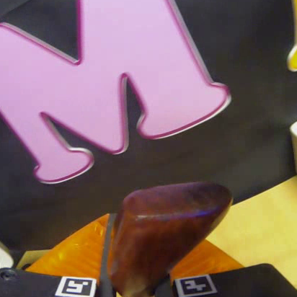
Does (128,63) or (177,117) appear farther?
(177,117)

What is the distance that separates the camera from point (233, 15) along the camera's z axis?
0.913ft

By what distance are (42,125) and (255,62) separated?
362 mm

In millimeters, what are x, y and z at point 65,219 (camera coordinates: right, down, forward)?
(-178, 185, 476)

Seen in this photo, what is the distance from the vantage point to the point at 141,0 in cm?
24.1

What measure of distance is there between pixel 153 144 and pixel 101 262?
29.8 centimetres

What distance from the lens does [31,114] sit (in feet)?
1.003

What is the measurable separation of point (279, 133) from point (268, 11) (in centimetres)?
28.2

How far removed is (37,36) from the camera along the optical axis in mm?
244

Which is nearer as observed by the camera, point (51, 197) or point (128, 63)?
point (128, 63)

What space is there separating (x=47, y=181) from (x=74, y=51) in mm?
261

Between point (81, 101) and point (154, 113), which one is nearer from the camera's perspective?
point (81, 101)

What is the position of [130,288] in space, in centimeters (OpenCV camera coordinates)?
(-0.5, 6.4, 7.7)

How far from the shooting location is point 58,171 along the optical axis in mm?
380

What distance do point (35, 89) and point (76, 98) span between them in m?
0.062

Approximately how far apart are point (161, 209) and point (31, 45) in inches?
11.62

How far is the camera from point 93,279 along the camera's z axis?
7.6 cm

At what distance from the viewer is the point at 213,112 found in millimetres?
360

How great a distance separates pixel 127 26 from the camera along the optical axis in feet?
0.848

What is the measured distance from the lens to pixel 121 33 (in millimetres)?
263

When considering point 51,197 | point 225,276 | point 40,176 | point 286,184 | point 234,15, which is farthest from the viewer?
point 286,184

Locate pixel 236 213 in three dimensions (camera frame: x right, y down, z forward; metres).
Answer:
(0.224, 0.192, 0.548)

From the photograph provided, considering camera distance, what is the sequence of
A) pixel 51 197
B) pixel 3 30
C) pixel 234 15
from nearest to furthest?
1. pixel 3 30
2. pixel 234 15
3. pixel 51 197
